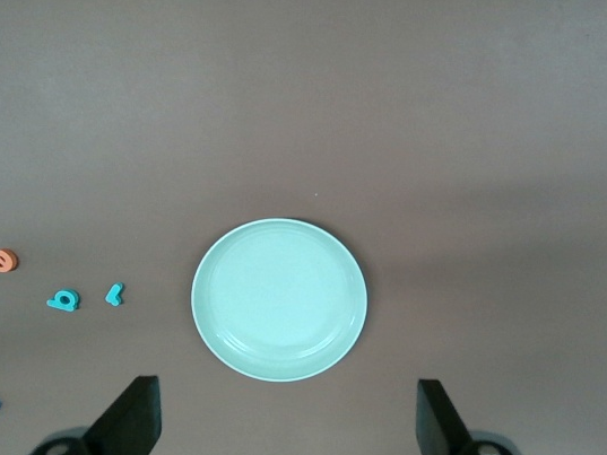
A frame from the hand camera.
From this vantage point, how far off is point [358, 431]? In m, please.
~0.560 meters

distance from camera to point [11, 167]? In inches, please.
~19.7 inches

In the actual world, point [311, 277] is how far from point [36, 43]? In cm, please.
~38.7 centimeters

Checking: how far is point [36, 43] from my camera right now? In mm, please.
~469 millimeters

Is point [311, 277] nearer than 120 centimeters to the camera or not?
yes

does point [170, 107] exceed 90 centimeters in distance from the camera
no

